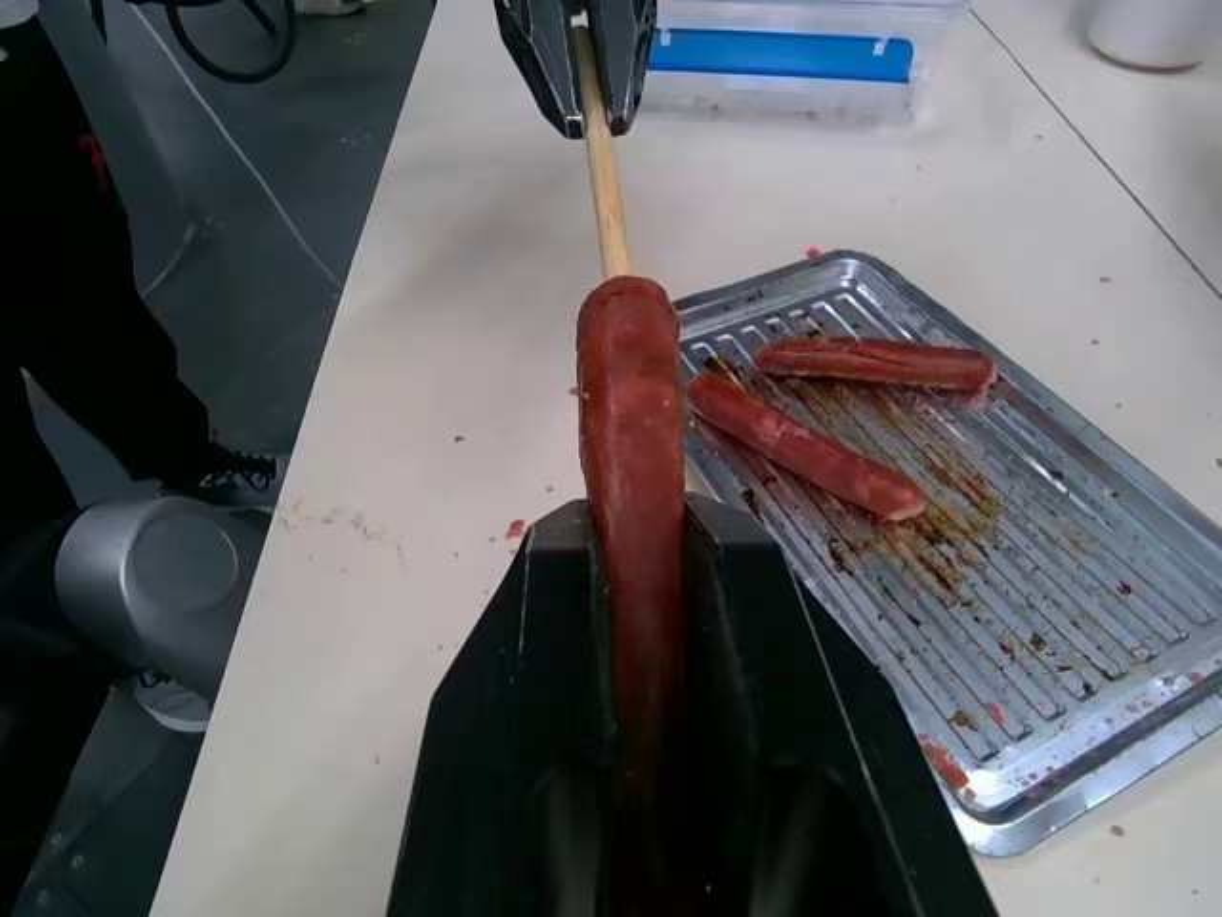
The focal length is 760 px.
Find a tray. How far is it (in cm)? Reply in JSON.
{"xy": [1037, 616], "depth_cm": 22.4}
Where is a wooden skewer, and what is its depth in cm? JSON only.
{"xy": [583, 39], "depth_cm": 16.8}
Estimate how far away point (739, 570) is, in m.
0.072
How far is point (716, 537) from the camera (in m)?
0.077
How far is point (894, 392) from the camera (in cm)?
28.4
